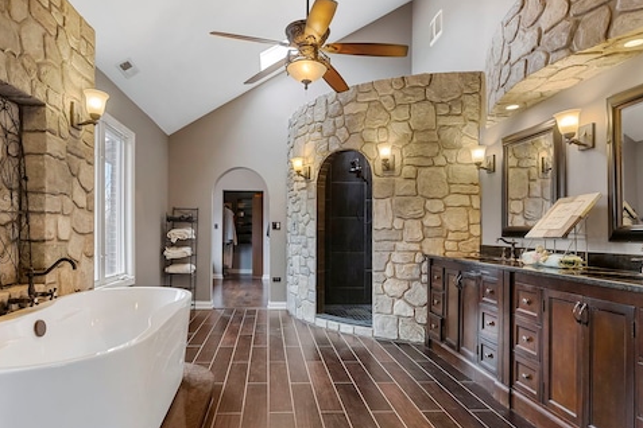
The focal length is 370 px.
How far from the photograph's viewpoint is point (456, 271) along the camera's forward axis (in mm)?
3521

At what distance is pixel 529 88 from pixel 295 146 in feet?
9.38

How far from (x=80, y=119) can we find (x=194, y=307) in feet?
11.5

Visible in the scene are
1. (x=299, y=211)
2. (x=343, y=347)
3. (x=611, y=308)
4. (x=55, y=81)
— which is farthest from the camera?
(x=299, y=211)

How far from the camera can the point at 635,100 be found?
99.1 inches

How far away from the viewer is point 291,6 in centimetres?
441

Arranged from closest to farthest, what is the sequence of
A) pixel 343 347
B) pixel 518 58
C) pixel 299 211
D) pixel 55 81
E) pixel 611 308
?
pixel 611 308 → pixel 55 81 → pixel 518 58 → pixel 343 347 → pixel 299 211

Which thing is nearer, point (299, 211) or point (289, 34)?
point (289, 34)

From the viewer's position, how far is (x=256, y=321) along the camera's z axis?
4803mm

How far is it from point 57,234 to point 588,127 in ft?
12.5

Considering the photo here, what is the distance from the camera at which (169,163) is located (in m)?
5.74

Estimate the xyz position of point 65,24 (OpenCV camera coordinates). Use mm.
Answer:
(-1883, -1386, 2638)

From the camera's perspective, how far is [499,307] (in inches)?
111

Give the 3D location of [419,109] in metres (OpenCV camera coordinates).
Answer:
(1.07, -1.15, 4.32)

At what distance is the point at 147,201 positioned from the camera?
196 inches

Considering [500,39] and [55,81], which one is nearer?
[55,81]

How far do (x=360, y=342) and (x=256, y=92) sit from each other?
4.07 meters

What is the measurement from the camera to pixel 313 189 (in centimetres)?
485

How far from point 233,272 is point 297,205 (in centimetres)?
523

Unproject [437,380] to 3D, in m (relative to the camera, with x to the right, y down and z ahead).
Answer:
(0.92, 1.35, 3.07)

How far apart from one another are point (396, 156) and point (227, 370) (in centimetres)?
286

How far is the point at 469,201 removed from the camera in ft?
13.9

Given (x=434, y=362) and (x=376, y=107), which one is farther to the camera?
(x=376, y=107)
